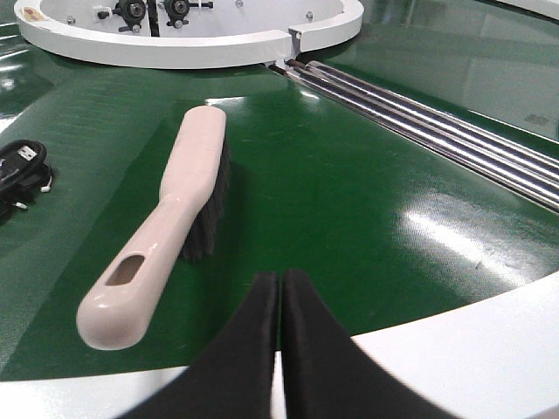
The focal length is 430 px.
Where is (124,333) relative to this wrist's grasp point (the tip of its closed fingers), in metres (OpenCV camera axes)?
(-0.054, 0.018, 0.032)

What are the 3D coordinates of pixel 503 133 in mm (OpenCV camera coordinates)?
(262, -71, 510)

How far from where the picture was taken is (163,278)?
188 millimetres

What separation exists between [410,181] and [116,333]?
32.1 centimetres

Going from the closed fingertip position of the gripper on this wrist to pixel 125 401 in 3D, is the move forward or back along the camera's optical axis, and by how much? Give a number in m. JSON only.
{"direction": "forward", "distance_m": 0.060}

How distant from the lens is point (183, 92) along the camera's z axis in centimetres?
55.9

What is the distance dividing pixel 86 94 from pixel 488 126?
1.612 feet

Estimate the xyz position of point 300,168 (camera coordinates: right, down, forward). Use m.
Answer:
(0.020, -0.026, 0.420)

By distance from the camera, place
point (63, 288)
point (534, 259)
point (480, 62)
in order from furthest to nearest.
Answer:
point (480, 62) > point (534, 259) > point (63, 288)

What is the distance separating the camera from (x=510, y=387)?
19.6 centimetres

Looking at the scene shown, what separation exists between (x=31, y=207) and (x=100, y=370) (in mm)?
177

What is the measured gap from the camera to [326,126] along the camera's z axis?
50.0cm

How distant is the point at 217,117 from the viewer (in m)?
0.374

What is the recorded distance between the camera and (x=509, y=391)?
19.4 centimetres

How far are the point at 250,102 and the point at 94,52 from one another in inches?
9.58

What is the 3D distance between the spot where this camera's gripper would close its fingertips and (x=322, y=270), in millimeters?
193

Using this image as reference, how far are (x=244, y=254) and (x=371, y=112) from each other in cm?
30.2

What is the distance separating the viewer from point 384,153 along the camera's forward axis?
45.5 centimetres

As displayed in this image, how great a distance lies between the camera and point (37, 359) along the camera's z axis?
242 mm

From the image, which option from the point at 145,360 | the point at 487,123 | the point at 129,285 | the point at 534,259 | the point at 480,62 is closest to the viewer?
the point at 129,285

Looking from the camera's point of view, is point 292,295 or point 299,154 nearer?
point 292,295

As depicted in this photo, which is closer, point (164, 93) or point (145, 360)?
point (145, 360)

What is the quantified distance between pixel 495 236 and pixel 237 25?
0.954m

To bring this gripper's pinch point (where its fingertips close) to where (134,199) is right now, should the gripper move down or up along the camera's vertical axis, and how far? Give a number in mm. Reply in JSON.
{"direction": "up", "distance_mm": 26}

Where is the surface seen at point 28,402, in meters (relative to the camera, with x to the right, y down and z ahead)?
(-0.104, 0.086, 0.180)

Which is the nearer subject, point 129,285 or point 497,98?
point 129,285

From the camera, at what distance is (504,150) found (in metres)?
0.475
